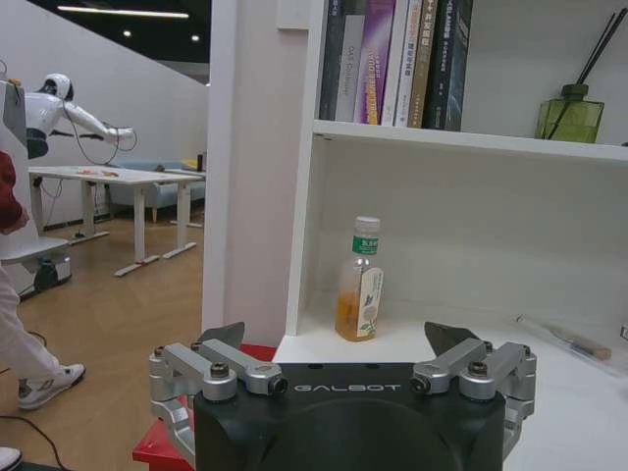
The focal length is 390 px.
The real-world distance between point x=78, y=271 and point x=585, y=52 is approximately 134.5 inches.
The depth of point x=184, y=167 is 232.0 inches.
Measured from the camera, point x=78, y=271 is 120.7 inches away.
Seen from the camera, point x=165, y=140 lies at a depth of 230.8 inches.
Between point x=452, y=273 and point x=304, y=120, the nearer to the camera turns out to be point x=304, y=120.
The 3D distance between point x=304, y=120 and point x=452, y=273 comes to 18.6 inches.
From point x=184, y=167 to point x=165, y=140 it is 19.6 inches.
The camera is separated from point x=286, y=218 by 33.8 inches.
